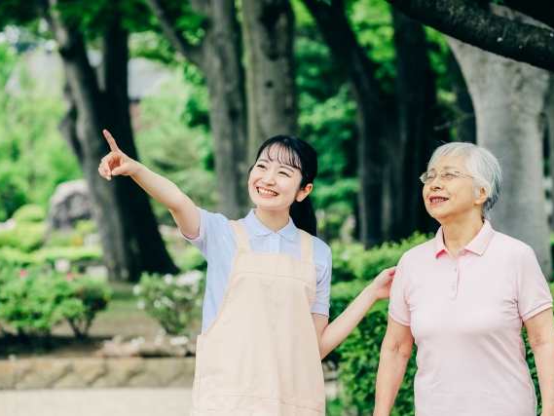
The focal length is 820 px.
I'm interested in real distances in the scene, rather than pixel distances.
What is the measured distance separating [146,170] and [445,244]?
112 centimetres

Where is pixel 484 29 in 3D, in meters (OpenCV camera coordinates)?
(0.99, -0.85, 3.91)

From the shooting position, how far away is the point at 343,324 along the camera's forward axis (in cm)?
320

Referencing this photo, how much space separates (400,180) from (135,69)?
56.7 metres

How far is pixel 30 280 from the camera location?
30.9ft

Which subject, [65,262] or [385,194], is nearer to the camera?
[385,194]

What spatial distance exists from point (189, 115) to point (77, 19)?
959 centimetres

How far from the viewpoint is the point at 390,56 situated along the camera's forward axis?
20332 millimetres

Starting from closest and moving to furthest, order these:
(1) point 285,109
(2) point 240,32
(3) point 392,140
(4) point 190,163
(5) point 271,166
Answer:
(5) point 271,166 < (1) point 285,109 < (3) point 392,140 < (2) point 240,32 < (4) point 190,163

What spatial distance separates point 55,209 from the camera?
3585 cm

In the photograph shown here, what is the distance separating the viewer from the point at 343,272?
336 inches

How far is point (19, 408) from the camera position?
765 centimetres

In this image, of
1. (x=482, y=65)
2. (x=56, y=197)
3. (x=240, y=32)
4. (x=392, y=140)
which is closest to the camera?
(x=482, y=65)

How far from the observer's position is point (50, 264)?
2258 cm

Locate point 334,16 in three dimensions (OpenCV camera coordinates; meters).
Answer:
(0.83, -2.76, 11.83)

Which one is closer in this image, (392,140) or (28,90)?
(392,140)

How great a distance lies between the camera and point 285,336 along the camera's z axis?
2.94 meters

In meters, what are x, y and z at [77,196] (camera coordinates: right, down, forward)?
(-8.85, -0.52, 36.59)

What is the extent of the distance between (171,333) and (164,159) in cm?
3444

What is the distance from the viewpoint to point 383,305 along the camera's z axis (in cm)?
534

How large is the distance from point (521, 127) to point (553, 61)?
2916 millimetres

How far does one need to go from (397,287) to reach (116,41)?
46.5 feet
